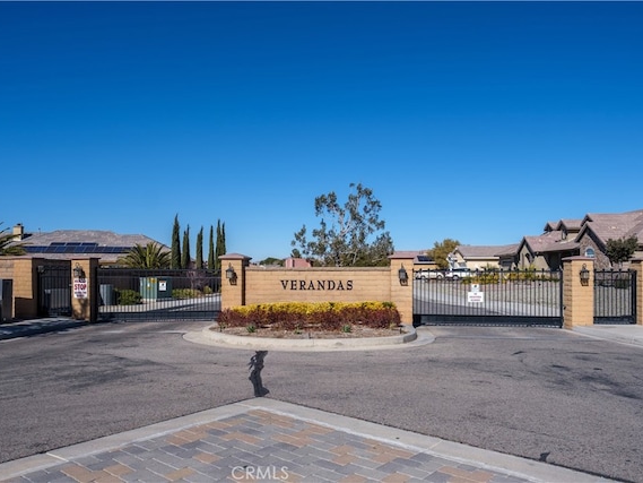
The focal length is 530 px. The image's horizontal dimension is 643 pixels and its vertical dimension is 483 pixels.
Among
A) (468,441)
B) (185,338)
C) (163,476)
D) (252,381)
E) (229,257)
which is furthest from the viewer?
(229,257)

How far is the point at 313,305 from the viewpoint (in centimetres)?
1583

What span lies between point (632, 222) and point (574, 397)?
126ft

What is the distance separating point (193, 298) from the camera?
3107 cm

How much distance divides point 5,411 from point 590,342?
13653mm

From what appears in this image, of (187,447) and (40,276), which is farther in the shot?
(40,276)

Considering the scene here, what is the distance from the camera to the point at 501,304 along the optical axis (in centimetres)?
2852

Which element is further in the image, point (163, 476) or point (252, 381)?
point (252, 381)

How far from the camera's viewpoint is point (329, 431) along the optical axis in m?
5.83

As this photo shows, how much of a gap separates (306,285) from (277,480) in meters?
13.3

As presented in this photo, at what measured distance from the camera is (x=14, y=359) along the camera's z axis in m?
10.7

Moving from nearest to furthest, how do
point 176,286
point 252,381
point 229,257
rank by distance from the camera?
1. point 252,381
2. point 229,257
3. point 176,286

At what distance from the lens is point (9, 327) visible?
15.2 m

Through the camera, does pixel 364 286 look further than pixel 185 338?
Yes

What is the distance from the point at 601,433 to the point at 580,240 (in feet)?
132

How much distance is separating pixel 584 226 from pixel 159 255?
3195 cm

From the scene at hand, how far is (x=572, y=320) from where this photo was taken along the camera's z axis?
17.1m

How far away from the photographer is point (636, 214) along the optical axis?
42169 millimetres

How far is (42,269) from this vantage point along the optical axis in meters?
18.4

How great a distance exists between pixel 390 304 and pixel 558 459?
35.3ft

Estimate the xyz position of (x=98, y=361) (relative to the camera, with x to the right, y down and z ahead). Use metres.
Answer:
(-4.46, 2.40, 10.48)

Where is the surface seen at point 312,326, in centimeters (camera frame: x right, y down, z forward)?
(-26, 235, 1465)

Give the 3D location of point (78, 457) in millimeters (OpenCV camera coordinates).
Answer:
(-2308, 2051, 4964)
